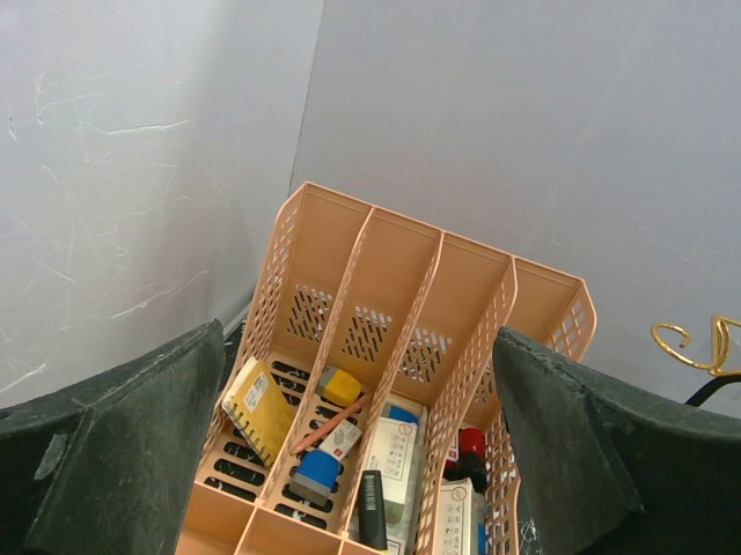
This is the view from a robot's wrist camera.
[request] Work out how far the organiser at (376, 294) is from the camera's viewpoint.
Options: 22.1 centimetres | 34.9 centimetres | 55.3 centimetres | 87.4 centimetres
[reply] 55.3 centimetres
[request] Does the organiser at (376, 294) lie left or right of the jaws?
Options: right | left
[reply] right
